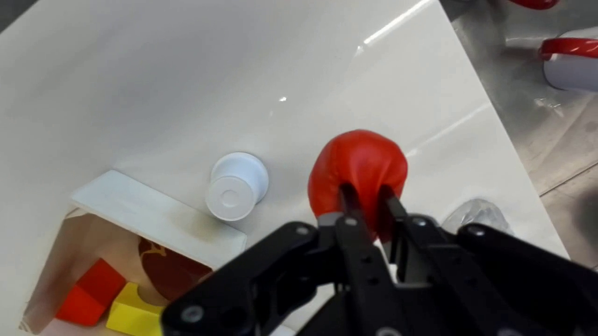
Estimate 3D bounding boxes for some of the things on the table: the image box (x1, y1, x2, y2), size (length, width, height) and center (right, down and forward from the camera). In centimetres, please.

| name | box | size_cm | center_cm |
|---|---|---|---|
| white plastic cup | [206, 152, 269, 221] | [4.4, 4.2, 4.9] | [-4.8, 1.1, 27.8] |

